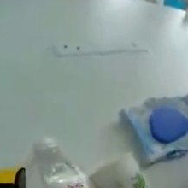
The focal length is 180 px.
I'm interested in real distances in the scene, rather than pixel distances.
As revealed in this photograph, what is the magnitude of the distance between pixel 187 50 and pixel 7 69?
2.174 ft

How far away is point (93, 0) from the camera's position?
800 millimetres

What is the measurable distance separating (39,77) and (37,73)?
1.2 centimetres

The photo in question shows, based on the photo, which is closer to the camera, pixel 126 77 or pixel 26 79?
pixel 26 79

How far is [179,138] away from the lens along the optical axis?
324 millimetres

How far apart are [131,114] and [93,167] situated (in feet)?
0.391

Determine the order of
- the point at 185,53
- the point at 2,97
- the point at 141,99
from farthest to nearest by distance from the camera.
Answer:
the point at 185,53 > the point at 141,99 > the point at 2,97

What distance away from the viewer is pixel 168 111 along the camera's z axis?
1.192 feet

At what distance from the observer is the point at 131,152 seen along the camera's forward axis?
0.288 m

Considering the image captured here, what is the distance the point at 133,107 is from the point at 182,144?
0.123 meters

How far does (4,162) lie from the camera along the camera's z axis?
0.743 ft

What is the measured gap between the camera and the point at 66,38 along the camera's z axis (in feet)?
1.605

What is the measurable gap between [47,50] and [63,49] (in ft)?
0.142

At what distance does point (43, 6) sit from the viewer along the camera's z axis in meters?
0.618

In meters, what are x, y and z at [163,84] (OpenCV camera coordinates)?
(0.181, -0.026, 0.448)

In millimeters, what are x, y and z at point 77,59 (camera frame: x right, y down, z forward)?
(-41, -83, 431)

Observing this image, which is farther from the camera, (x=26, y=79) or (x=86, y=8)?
(x=86, y=8)

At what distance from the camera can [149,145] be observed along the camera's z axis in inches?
11.62

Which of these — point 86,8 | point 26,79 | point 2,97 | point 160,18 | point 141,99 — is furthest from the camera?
point 160,18

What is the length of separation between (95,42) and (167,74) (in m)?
0.230

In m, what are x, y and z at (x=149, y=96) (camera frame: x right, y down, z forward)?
(0.125, 0.007, 0.399)

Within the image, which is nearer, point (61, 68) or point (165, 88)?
point (61, 68)

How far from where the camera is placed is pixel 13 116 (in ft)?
0.929
